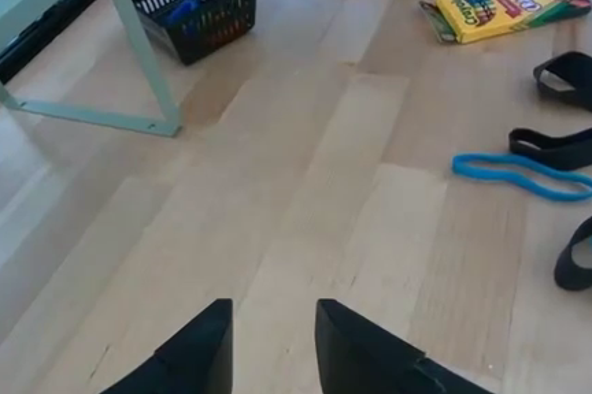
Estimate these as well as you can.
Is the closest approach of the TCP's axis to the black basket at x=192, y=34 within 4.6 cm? no
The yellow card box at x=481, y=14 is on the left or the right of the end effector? right
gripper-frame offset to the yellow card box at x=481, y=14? 19.9 cm right; 11.0 cm up; 31.7 cm forward
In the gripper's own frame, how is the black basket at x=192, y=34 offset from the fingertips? 4.9 cm left; 9.8 cm up; 36.6 cm forward
